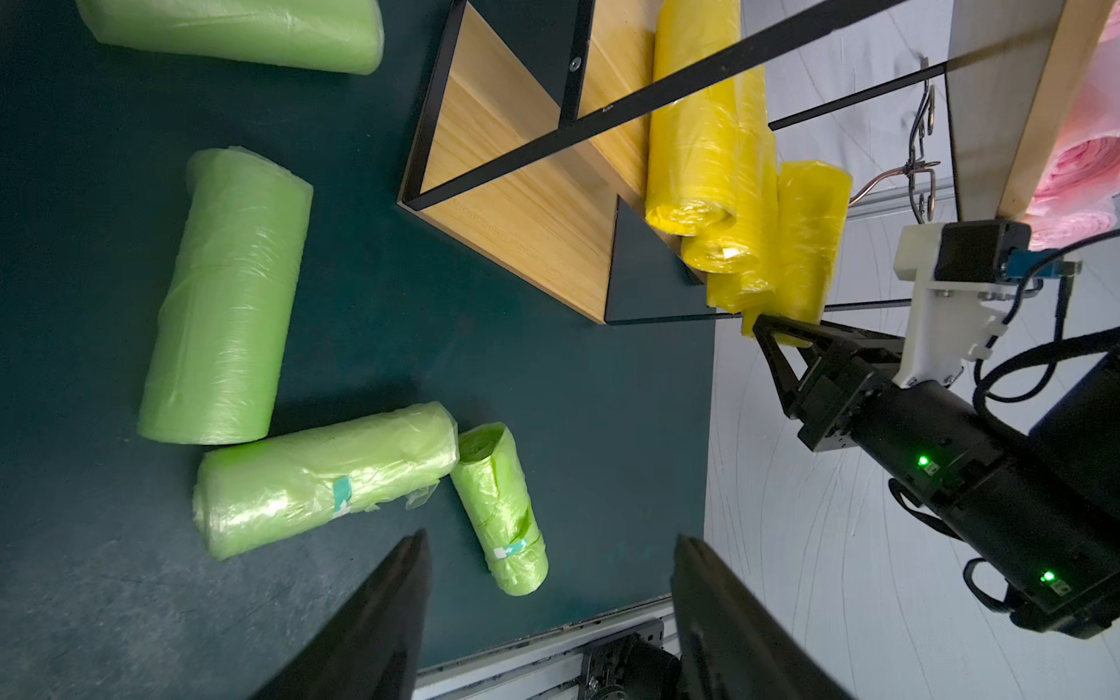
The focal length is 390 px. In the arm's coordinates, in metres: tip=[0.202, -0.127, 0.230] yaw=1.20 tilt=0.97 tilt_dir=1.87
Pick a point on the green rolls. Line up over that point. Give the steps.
Green rolls: pixel (223, 290)
Where the gripper would land: (554, 561)
Error right in the image ≈ -0.037 m
Error up in the image ≈ 0.080 m
Image right, in the arm's axes = (cos(yaw), sin(yaw)) = (cos(1.20), sin(1.20)) = (0.362, 0.932)
Image up, in the arm's axes = (-sin(yaw), cos(yaw)) = (-0.932, 0.362)
Move = error right · image right + error up · image up = -0.037 · (0.362, 0.932) + 0.080 · (-0.932, 0.362) = (-0.088, -0.006) m
Target = tip + move = (0.202, -0.127) + (-0.088, -0.006) = (0.114, -0.133) m
Distance to move = √((-0.088)² + (-0.006)²) = 0.088 m
Lined up before moving (within 0.02 m)? 0.088 ≥ 0.02, so no
